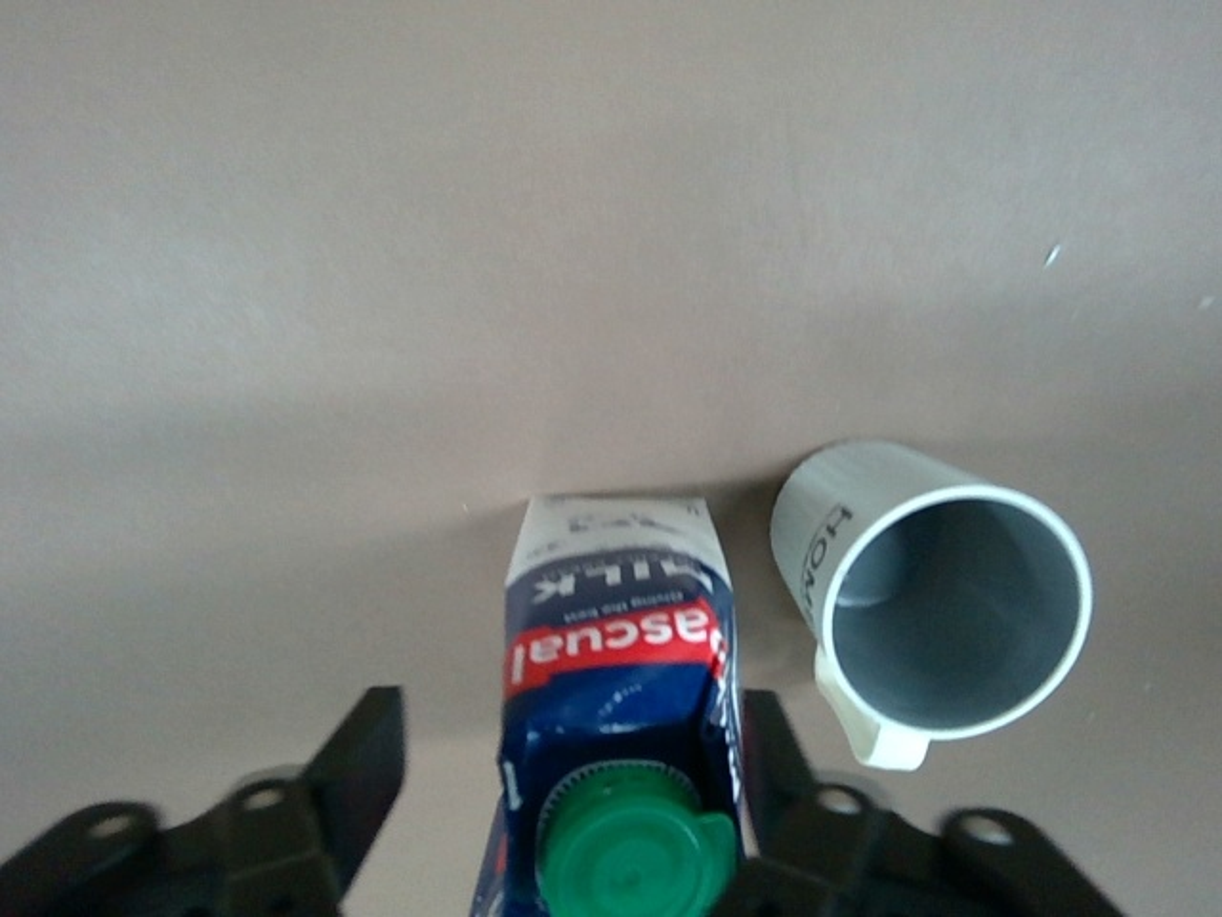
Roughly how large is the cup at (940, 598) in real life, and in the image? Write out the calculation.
Physical size ≈ 11.0 cm
Opposite edges: (864, 442), (1002, 725)
Apparent size = √((1002 − 864)² + (725 − 442)²) = 315 px
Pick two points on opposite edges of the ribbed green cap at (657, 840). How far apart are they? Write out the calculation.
Physical size ≈ 3.4 cm
Opposite edges: (543, 840), (736, 840)
Apparent size = 736 − 543 = 193 px
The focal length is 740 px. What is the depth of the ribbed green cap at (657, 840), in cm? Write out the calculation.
Depth = focal length × physical size ÷ apparent size = 740 × 3.4 ÷ 193 = 13.0 cm
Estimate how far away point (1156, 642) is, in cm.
32.9
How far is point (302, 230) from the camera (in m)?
0.292
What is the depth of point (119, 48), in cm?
27.9
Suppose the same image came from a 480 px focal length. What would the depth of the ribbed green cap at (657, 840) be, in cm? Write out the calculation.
Depth = focal length × physical size ÷ apparent size = 480 × 3.4 ÷ 193 = 8.5 cm
